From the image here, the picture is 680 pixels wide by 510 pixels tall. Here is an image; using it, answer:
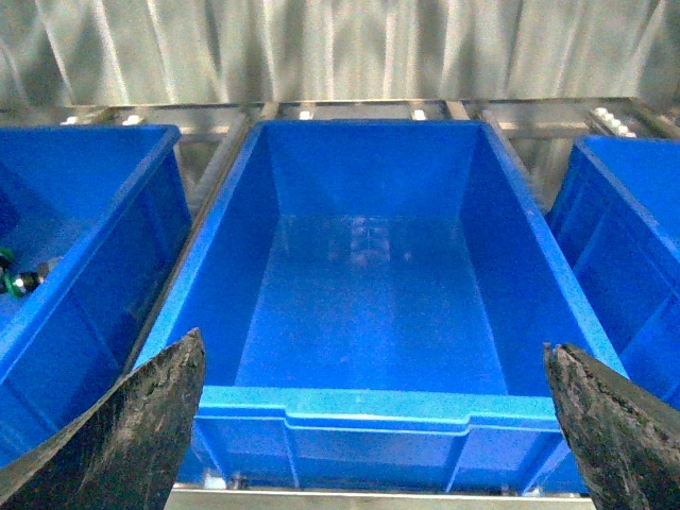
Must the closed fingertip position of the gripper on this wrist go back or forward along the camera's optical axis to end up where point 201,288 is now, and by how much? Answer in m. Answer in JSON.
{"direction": "forward", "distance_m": 0.299}

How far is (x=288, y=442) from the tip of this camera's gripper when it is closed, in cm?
25.8

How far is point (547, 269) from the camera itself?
1.302 feet

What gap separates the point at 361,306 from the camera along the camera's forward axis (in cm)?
59.9

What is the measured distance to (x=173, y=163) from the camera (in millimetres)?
632

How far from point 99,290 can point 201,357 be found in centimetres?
41.4

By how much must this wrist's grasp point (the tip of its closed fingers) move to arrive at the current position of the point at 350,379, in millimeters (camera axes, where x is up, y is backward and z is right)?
(-123, -407, 4)

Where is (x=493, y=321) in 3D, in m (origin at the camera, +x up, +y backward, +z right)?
(-0.082, -0.552, 0.201)

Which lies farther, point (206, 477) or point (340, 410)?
point (206, 477)

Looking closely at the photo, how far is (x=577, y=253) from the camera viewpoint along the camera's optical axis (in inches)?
21.80

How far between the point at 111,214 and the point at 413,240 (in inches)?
17.69

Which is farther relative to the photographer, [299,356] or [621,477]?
[299,356]

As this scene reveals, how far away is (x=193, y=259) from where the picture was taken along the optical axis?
407 mm

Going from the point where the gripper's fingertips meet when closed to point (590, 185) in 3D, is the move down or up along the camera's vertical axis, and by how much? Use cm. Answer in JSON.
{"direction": "up", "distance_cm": 11.5}

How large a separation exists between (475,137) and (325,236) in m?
0.289

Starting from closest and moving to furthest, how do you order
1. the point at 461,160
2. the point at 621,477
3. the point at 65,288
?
the point at 621,477
the point at 65,288
the point at 461,160

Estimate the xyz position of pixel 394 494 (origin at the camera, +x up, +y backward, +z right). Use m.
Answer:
(-0.210, -0.373, 0.049)

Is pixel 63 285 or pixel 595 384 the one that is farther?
pixel 63 285

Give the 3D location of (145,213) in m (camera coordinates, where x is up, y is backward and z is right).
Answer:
(0.060, -0.552, -0.255)

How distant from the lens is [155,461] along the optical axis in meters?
0.081

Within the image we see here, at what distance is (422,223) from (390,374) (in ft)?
1.046

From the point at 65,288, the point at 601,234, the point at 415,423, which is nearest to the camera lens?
the point at 415,423

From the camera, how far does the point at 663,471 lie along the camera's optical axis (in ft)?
0.224

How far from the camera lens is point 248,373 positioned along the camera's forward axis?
51.3 cm

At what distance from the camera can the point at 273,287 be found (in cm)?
63.0

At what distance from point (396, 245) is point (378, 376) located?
25.4 centimetres

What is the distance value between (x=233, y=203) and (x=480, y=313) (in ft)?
1.181
